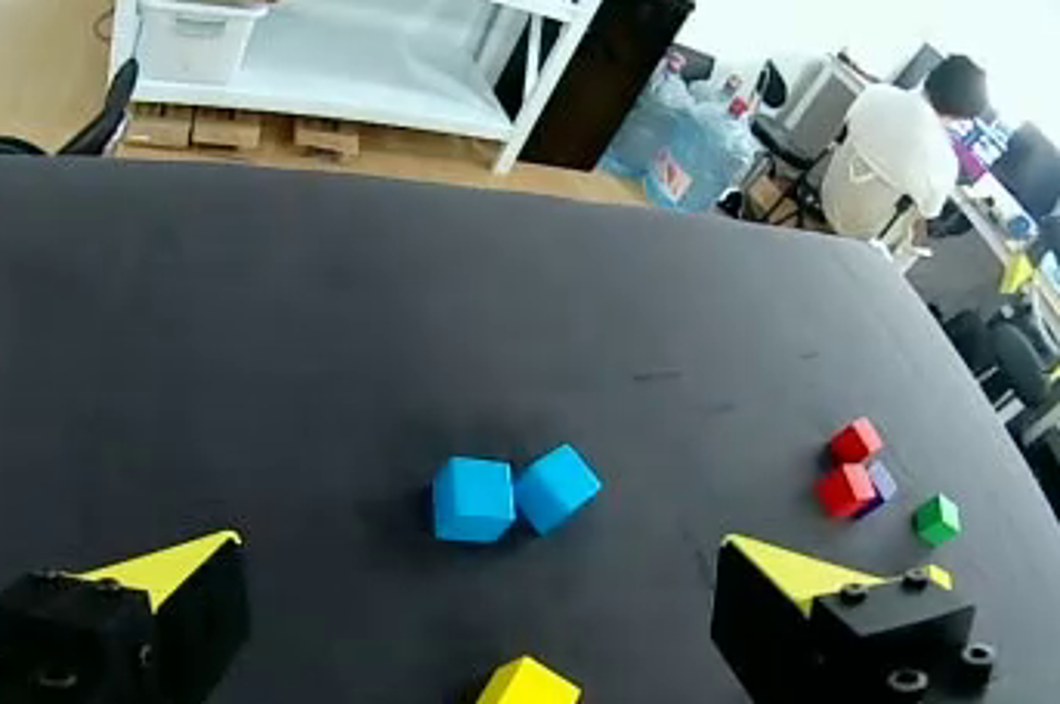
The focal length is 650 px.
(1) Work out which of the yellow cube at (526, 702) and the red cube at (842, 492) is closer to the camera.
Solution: Of the yellow cube at (526, 702) and the red cube at (842, 492), nearest the camera position is the yellow cube.
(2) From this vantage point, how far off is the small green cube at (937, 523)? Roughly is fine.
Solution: From the viewpoint of this photo, the small green cube at (937, 523) is 43 centimetres away.
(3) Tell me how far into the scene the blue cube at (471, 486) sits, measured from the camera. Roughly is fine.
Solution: The estimated depth of the blue cube at (471, 486) from the camera is 29 centimetres.
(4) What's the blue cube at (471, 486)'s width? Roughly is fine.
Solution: The blue cube at (471, 486) measures 4 centimetres across.
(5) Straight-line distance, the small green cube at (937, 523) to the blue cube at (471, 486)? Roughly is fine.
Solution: From the small green cube at (937, 523) to the blue cube at (471, 486) it is 43 centimetres.
